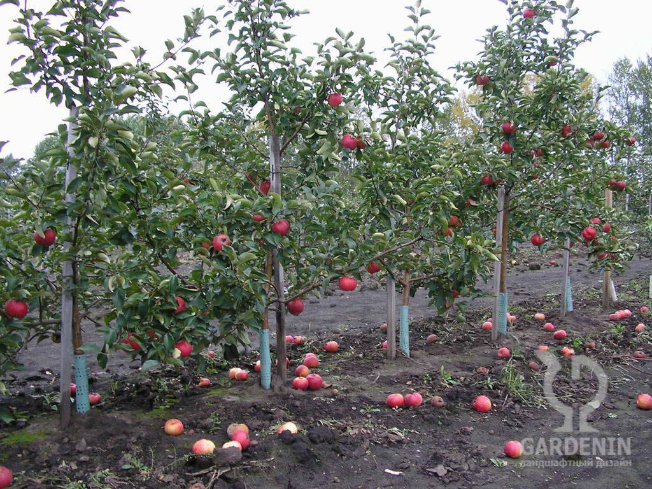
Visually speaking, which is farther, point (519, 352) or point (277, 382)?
point (519, 352)

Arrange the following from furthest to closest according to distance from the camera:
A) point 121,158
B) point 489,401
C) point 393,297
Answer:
point 393,297 → point 489,401 → point 121,158

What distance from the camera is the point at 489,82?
496 cm

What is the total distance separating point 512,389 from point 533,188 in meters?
2.10

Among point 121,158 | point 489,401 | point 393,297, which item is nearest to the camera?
point 121,158

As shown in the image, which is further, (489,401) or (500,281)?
(500,281)

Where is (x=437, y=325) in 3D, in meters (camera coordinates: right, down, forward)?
(1.32, 0.95, 6.21)

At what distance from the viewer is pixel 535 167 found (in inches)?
203

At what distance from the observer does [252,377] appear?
423cm

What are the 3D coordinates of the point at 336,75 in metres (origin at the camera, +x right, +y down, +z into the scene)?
(0.07, -1.08, 3.36)

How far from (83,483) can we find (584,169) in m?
5.14

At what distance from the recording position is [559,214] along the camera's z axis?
491cm

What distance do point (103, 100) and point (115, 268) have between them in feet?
2.92

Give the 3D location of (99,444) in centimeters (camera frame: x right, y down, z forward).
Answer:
(-123, 108, 287)

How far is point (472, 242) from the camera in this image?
3289mm

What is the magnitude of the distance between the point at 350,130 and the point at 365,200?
1.94 ft

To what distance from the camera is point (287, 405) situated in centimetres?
358

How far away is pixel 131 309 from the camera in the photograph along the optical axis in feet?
9.09

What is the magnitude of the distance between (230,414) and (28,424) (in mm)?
1175

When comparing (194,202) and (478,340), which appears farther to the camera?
(478,340)

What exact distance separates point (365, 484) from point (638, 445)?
1.70 meters

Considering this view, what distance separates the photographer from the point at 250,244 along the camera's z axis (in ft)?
9.46

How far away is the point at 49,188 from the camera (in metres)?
2.72
